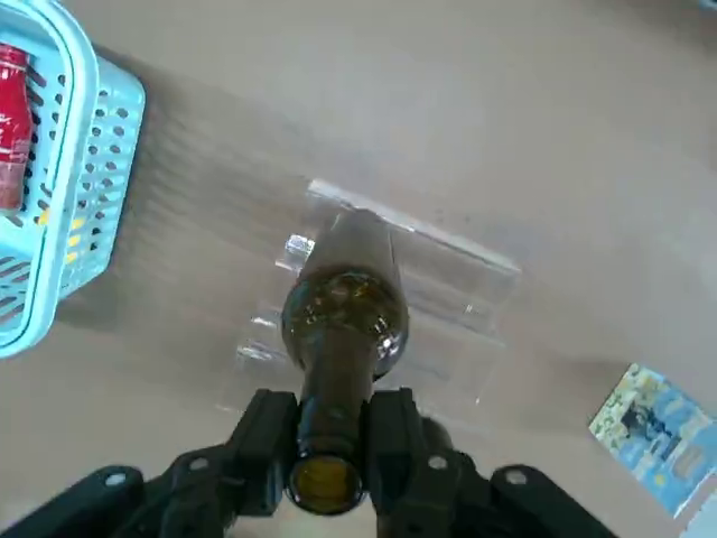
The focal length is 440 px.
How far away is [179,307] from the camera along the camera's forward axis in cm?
57.7

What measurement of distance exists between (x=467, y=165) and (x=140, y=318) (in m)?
0.472

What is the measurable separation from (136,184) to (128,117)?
8.9 cm

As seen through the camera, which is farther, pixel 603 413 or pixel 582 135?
pixel 603 413

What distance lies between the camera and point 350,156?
527 millimetres

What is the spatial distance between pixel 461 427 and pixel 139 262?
0.502m

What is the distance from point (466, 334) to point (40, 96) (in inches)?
23.66

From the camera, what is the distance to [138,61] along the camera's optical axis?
49.4 cm

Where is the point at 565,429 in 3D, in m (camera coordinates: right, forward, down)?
(0.302, 0.640, 0.232)

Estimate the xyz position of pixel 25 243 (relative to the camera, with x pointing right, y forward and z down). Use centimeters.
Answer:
(-42.8, 54.5, -3.8)

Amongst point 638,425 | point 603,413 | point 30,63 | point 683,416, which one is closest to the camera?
point 30,63

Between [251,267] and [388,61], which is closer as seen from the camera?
[388,61]

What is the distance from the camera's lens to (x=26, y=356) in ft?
1.945

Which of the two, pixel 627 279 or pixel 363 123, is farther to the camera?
pixel 627 279

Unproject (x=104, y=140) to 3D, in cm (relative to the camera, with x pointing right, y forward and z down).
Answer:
(-25.9, 43.3, -13.4)

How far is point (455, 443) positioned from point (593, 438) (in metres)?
0.208

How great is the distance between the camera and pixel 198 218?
1.787 ft

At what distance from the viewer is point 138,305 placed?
1.887 feet

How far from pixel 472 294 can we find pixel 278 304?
259 mm

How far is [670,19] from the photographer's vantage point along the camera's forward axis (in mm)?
492

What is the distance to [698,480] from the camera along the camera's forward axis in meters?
0.484

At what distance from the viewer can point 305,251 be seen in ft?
1.827

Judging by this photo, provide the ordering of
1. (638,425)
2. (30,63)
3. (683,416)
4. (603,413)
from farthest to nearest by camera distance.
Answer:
(603,413) → (638,425) → (683,416) → (30,63)
